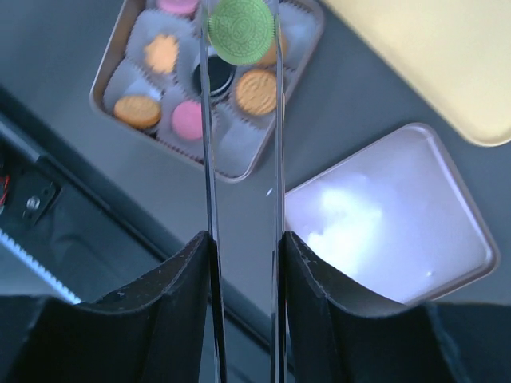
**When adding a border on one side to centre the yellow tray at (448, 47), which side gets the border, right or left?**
right

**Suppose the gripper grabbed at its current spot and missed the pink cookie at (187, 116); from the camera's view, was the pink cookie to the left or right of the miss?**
left

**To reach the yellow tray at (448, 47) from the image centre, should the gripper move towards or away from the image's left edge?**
away from

